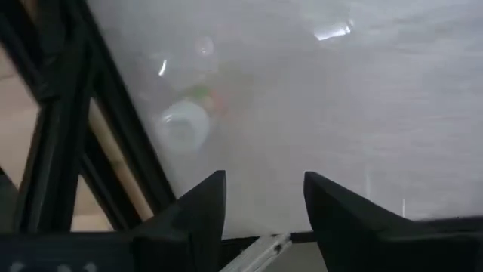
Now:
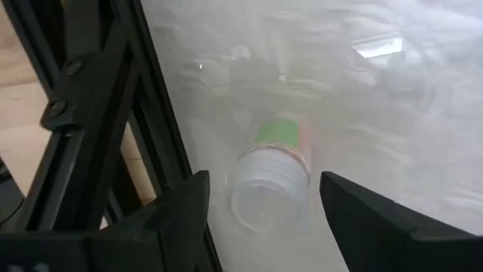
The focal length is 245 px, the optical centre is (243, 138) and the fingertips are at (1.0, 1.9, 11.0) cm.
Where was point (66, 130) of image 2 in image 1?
[50, 101]
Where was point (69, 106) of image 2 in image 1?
[51, 87]
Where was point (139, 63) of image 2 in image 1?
[97, 56]
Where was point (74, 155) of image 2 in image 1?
[56, 125]
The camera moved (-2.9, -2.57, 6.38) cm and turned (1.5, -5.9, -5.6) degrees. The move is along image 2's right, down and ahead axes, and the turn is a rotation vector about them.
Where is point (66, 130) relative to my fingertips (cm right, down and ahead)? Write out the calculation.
In image 1: (50, 101)
Lens distortion: small
With the camera's turn undone = (50, 101) rotated by (-1.5, 5.9, 5.6) degrees = (92, 94)
Parallax in y = 94 − 130 = -36 px
Pixels from centre = 94 − 138 = -44 px
Depth = (focal length × move down − pixels from centre × move ahead) / parallax = (245 × (-2.57) − (-44) × 6.38) / (-36) = (-629.65 − (-280.72)) / (-36) = -348.93 / (-36) = 9.7 cm
Right of the camera = (x − centre x) × depth / focal length = (66 − 243) × 9.7 / 245 = -7.0 cm
Down from the camera = (y − centre y) × depth / focal length = (130 − 138) × 9.7 / 245 = -0.3 cm
From the fingertips = (right, down, depth) − fingertips = (-7.0, -0.3, 9.7) − (1.0, 1.9, 11.0) = (-8.0, -2.2, -1.3) cm
Between the fingers? no
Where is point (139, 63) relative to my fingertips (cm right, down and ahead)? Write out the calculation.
In image 1: (97, 56)
Lens distortion: small
With the camera's turn undone = (97, 56) rotated by (-1.5, 5.9, 5.6) degrees = (138, 55)
Parallax in y = 55 − 63 = -8 px, too small to triangulate
Depth by eye ≈ 13.4 cm
Right of the camera = (x − centre x) × depth / focal length = (139 − 243) × 13.4 / 245 = -5.7 cm
Down from the camera = (y − centre y) × depth / focal length = (63 − 138) × 13.4 / 245 = -4.1 cm
From the fingertips = (right, down, depth) − fingertips = (-5.7, -4.1, 13.4) − (1.0, 1.9, 11.0) = (-6.7, -6.0, 2.4) cm
Between the fingers? no
